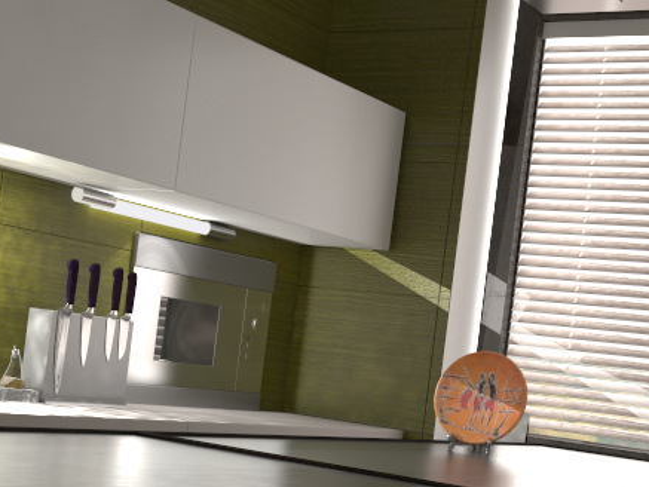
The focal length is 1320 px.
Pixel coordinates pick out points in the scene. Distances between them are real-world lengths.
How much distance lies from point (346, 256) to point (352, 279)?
3.1 inches

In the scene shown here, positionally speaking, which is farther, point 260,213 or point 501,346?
point 501,346

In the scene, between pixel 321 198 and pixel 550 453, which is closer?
pixel 550 453

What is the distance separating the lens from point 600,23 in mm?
4042

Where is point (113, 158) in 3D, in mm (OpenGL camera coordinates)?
(-480, 192, -3032)

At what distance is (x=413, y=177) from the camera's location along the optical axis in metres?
4.11

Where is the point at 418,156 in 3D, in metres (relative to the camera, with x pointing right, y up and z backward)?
(0.29, 0.27, -4.11)

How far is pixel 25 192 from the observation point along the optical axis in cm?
326

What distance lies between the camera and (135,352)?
142 inches

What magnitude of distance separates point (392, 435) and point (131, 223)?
1.02 metres

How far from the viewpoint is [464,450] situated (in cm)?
247

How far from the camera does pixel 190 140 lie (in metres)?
3.26

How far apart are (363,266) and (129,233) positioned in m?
0.87

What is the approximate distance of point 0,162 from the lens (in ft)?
10.1

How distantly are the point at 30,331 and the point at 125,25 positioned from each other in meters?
0.76

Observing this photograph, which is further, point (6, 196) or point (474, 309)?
point (474, 309)

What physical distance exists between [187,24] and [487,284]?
137 cm

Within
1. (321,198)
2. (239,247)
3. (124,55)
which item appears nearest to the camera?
(124,55)

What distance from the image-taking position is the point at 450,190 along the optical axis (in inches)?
159

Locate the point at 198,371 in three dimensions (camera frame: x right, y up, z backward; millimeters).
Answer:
(-370, -377, -3849)

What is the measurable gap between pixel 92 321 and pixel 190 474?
76.0 inches

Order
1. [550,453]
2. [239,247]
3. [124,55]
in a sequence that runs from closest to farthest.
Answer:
[550,453]
[124,55]
[239,247]

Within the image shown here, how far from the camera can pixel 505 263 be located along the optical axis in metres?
4.07
